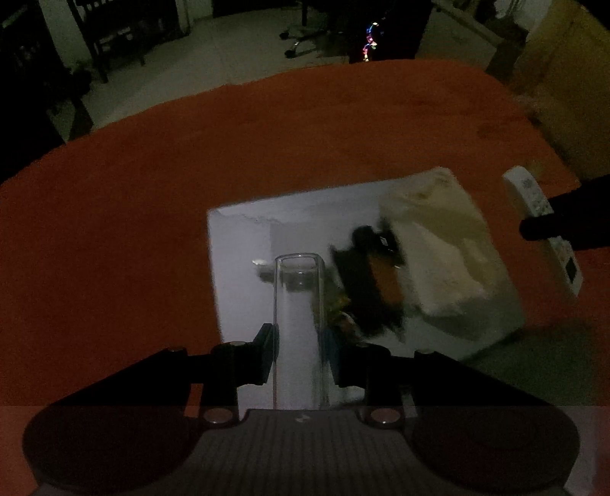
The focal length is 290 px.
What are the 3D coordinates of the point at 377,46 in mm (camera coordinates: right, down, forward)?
(326, -974, 931)

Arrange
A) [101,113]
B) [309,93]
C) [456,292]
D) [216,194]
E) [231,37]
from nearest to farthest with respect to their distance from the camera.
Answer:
[456,292] < [216,194] < [309,93] < [101,113] < [231,37]

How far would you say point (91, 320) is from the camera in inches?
9.70

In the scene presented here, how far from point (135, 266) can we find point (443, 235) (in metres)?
0.31

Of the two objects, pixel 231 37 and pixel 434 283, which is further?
pixel 231 37

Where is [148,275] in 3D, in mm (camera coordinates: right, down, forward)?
(-158, 3, 269)

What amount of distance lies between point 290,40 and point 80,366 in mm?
1962

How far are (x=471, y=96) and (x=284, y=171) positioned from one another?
446 millimetres

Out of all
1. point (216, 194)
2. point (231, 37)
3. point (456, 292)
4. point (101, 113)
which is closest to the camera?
point (456, 292)

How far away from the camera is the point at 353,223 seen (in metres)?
0.27

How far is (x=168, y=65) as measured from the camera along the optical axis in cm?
131.9

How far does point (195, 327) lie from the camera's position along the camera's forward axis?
0.819 feet

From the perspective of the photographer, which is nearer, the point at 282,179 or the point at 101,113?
the point at 282,179

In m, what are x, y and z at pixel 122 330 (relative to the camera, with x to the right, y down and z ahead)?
(-0.180, 0.058, 0.245)

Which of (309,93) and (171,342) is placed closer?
(171,342)

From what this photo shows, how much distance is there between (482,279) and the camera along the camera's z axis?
0.711 feet

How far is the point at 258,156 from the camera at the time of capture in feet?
1.10

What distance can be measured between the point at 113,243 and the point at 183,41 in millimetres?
2148

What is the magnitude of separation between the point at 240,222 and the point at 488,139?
428 mm

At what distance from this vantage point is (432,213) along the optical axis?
238 millimetres

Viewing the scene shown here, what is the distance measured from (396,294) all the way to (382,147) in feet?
0.70

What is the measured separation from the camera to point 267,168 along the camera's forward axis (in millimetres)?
327

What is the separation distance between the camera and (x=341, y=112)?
374 millimetres
